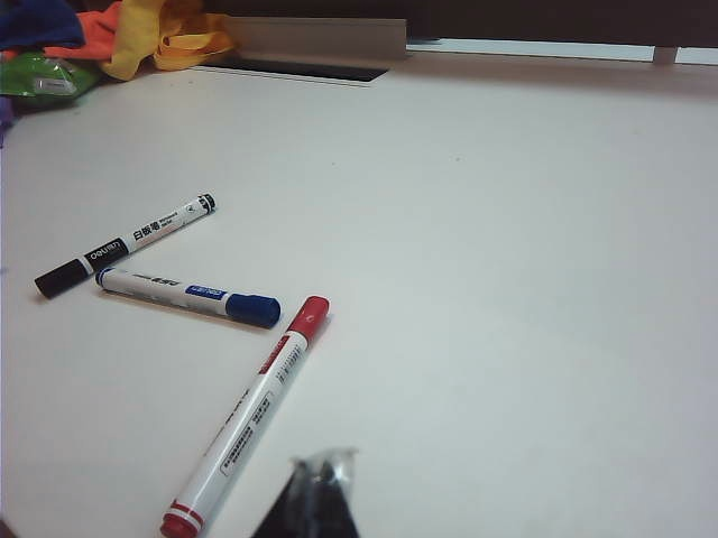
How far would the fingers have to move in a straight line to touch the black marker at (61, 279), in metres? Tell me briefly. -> approx 0.343 metres
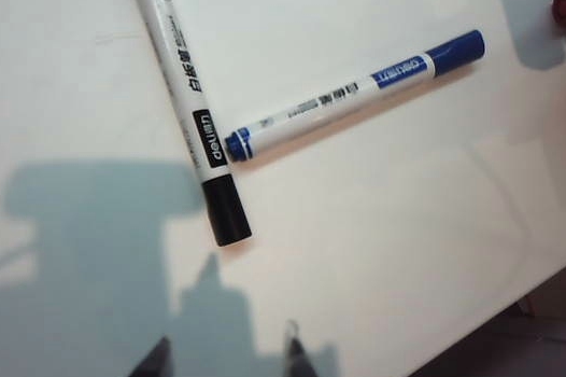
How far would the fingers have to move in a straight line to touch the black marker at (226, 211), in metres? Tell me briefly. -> approx 0.128 metres
